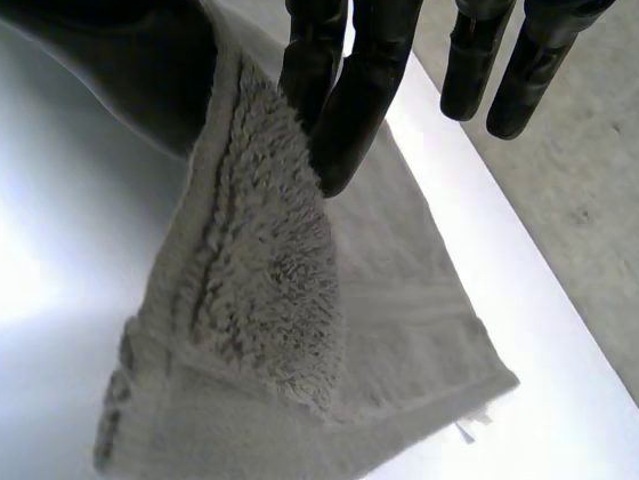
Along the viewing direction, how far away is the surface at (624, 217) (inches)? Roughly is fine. 22 in, roughly.
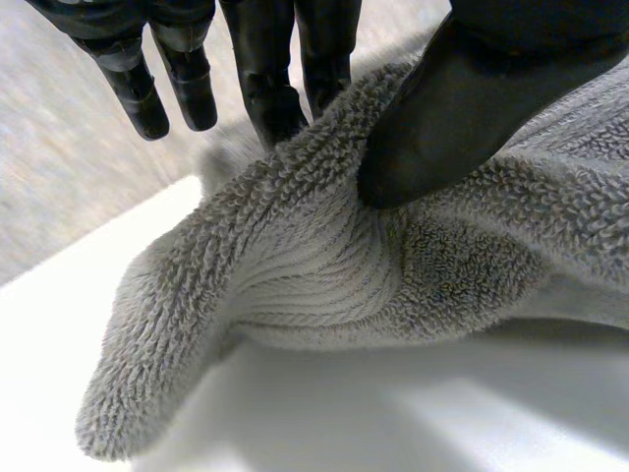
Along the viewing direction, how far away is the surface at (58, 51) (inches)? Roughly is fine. 21 in, roughly.
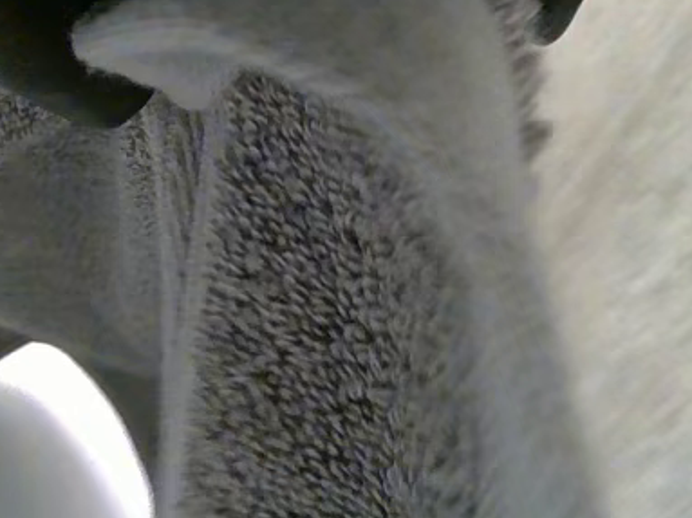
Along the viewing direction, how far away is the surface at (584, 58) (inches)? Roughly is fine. 26 in, roughly.
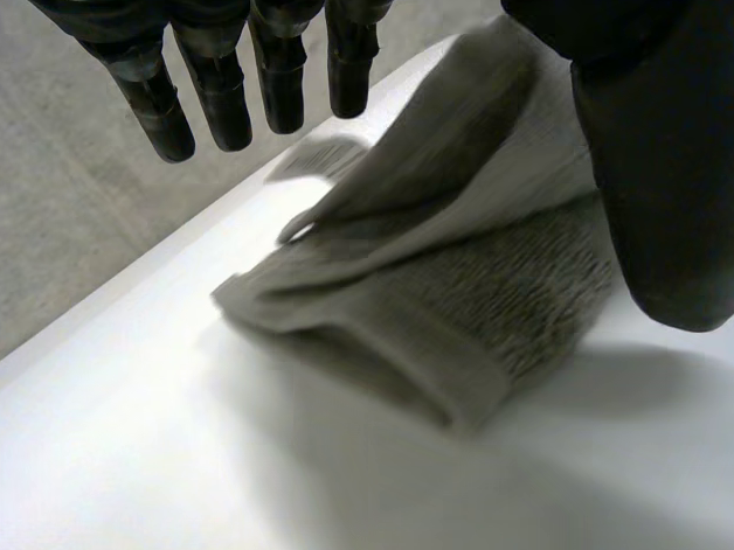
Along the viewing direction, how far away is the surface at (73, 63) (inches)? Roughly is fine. 22 in, roughly.
